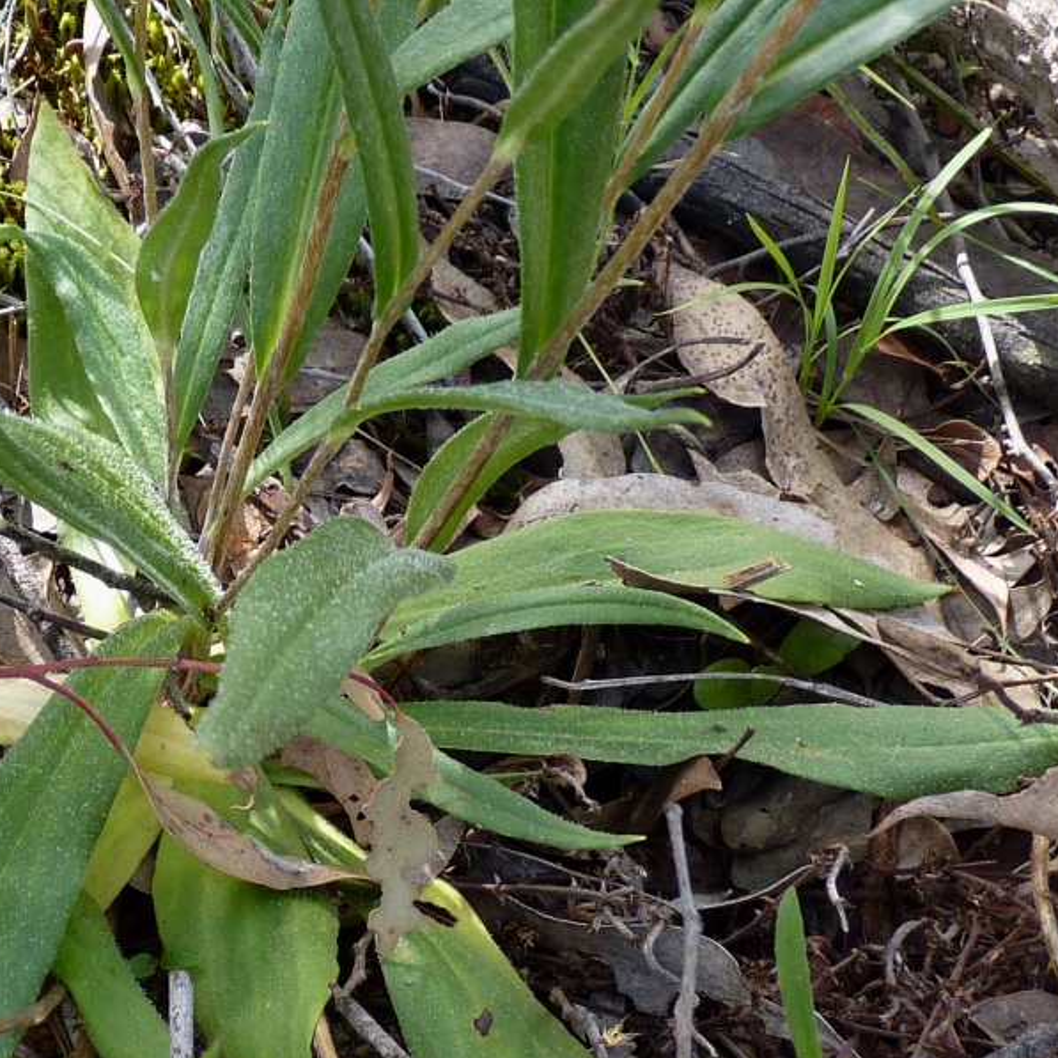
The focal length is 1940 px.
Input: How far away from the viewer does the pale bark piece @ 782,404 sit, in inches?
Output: About 15.5 in from the camera.
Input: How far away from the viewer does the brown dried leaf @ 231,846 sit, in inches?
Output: About 11.6 in from the camera.
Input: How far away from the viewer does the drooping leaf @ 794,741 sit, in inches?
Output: About 12.6 in from the camera.
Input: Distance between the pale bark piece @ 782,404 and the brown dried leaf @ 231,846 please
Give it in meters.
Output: Approximately 0.165 m.
